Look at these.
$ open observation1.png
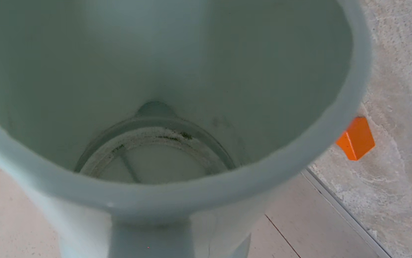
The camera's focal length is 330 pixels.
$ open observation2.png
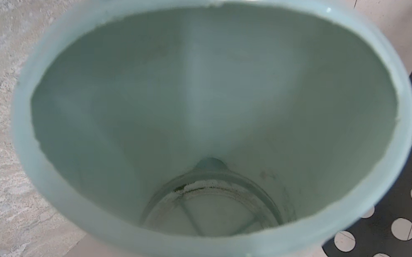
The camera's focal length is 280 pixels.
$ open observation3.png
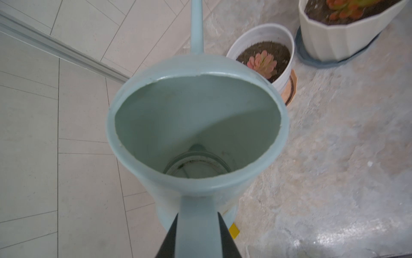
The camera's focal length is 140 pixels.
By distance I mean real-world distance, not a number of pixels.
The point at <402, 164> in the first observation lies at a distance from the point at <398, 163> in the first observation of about three millimetres.
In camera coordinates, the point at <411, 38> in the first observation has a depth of two hundred eighty-four millimetres.
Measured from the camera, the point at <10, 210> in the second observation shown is three hundred thirty-two millimetres away.
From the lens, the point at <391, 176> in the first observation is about three hundred sixty millimetres away.
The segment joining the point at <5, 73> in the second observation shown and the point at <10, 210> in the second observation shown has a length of one hundred fifty-two millimetres.
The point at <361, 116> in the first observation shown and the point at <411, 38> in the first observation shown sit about eighty-six millimetres from each other.
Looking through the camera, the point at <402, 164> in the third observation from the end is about three hundred forty-five millimetres away.
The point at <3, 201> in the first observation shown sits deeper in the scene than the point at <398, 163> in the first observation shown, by eighty-two millimetres.
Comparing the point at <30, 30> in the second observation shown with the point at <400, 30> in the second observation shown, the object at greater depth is the point at <400, 30> in the second observation shown.
